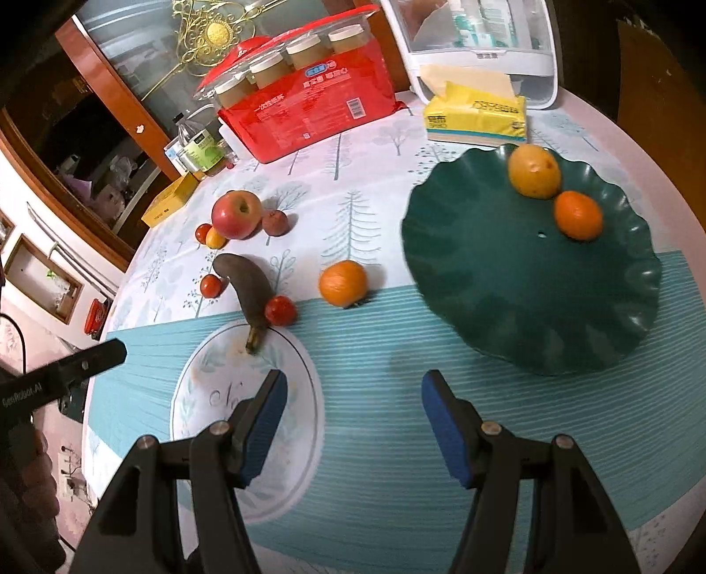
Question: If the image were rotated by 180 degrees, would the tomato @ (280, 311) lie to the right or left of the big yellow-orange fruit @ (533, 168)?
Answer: Right.

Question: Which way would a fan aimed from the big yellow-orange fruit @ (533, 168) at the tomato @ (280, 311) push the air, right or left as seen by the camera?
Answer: Left.

